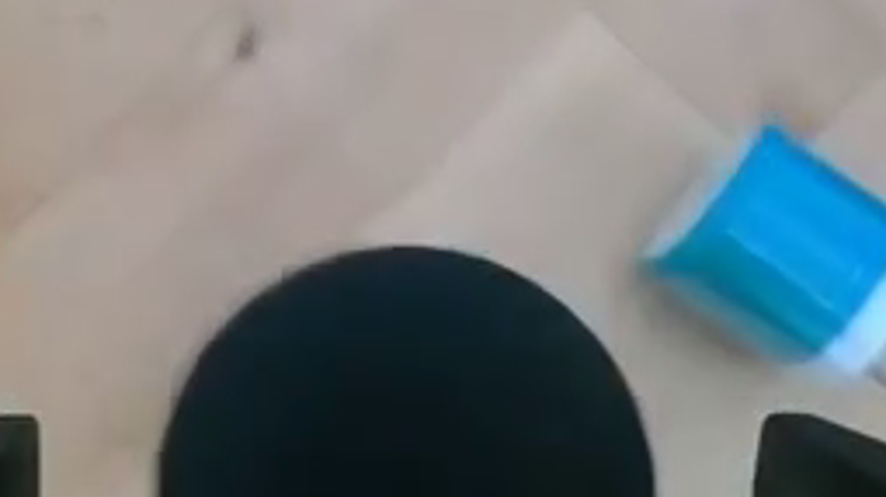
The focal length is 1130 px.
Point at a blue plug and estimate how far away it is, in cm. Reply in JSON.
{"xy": [800, 262], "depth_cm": 17.5}
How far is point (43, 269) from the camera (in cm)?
20.4
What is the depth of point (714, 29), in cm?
20.8
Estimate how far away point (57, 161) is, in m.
0.206
